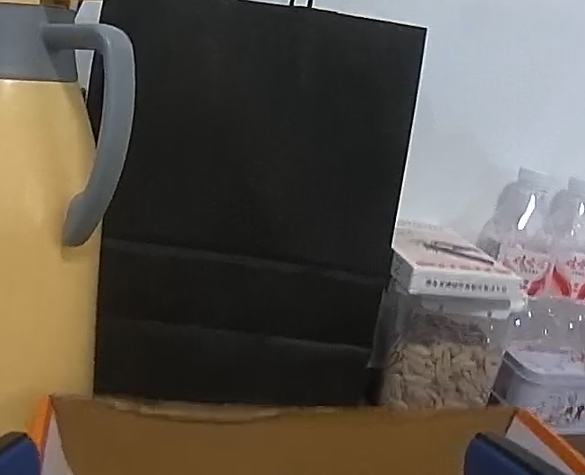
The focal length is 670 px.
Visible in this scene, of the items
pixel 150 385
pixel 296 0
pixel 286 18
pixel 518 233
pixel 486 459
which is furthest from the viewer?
pixel 518 233

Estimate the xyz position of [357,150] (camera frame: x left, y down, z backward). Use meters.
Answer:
(-0.050, -0.068, -0.519)

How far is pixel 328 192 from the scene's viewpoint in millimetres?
526

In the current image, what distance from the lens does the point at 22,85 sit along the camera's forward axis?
1.179ft

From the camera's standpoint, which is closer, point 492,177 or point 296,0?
point 296,0

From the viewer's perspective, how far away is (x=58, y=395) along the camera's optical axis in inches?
14.70

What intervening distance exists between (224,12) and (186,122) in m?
0.091

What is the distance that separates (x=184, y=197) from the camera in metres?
0.521

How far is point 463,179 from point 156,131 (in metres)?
0.317

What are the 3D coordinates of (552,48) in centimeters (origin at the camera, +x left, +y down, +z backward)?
(-26.9, -19.6, -63.7)

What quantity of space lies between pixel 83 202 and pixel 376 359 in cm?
31.8

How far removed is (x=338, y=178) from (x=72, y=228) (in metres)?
0.227

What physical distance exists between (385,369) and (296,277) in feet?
0.382

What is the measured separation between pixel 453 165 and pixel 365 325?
0.672 feet

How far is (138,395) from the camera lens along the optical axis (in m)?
0.544

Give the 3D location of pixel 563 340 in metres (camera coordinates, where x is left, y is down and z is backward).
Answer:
(-0.283, 0.103, -0.650)

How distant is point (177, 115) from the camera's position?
0.508 meters

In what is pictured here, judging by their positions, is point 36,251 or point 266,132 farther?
point 266,132

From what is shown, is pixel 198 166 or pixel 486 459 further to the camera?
pixel 198 166

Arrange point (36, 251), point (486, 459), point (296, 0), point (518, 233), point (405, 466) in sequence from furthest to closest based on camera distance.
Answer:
point (518, 233) → point (296, 0) → point (405, 466) → point (36, 251) → point (486, 459)

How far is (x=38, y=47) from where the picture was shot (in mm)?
362

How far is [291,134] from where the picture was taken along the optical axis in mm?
517

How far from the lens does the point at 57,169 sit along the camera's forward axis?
0.372m
